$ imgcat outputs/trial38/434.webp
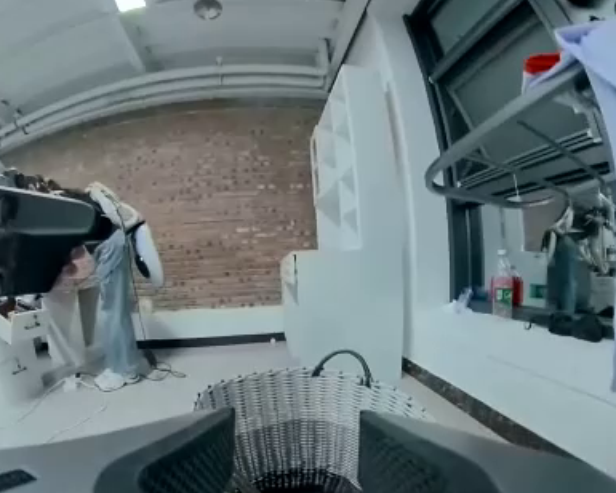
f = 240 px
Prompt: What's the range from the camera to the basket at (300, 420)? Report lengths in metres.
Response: 0.48 m

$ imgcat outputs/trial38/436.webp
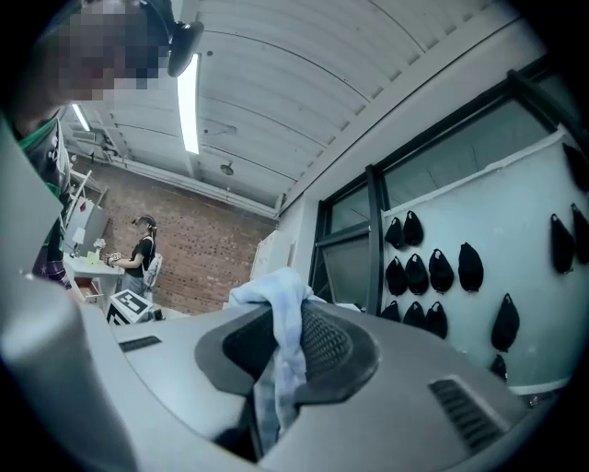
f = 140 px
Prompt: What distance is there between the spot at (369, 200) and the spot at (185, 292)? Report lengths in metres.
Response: 3.02 m

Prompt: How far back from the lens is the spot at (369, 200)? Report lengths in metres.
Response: 1.22 m

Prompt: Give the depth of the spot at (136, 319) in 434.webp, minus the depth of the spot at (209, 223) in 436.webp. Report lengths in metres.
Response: -0.49 m

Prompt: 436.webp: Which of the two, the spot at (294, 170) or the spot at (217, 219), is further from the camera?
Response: the spot at (217, 219)

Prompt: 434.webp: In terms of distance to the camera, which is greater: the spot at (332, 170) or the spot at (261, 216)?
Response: the spot at (261, 216)

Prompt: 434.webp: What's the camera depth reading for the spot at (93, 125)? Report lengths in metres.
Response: 2.09 m

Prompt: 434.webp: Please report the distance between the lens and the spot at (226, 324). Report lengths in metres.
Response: 2.14 m

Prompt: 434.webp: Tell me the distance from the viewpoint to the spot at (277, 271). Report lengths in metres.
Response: 2.31 m

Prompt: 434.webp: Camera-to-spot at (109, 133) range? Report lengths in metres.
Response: 2.12 m

